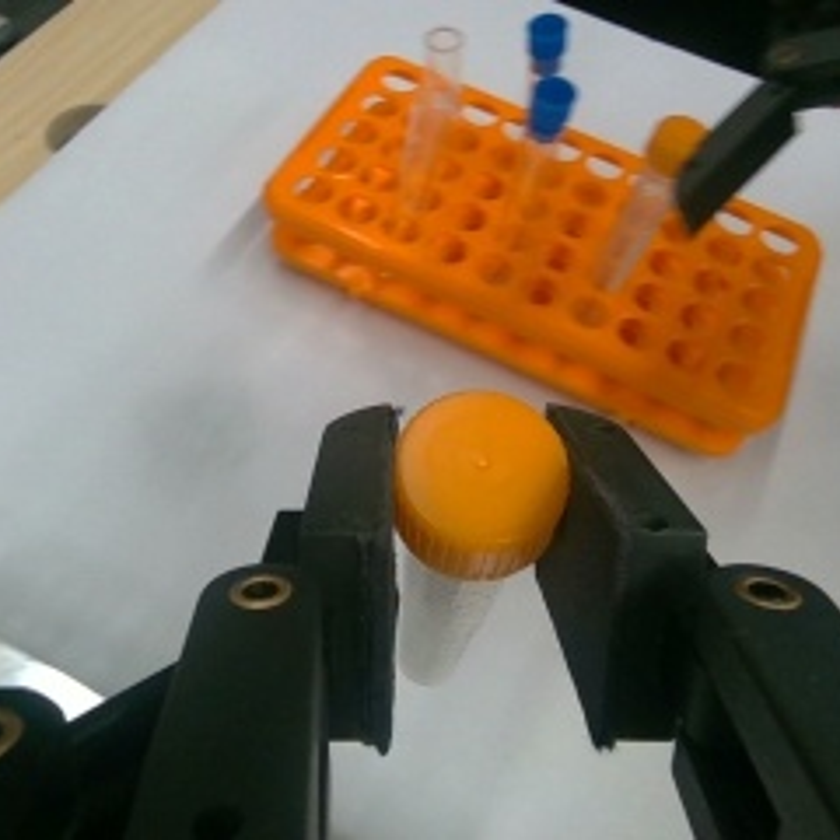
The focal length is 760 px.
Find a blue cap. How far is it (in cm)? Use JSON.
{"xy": [551, 110], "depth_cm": 26.4}
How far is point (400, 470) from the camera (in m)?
0.091
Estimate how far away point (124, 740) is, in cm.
6.5
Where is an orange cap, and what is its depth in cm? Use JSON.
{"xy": [477, 460], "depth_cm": 9.0}
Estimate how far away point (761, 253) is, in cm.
35.1
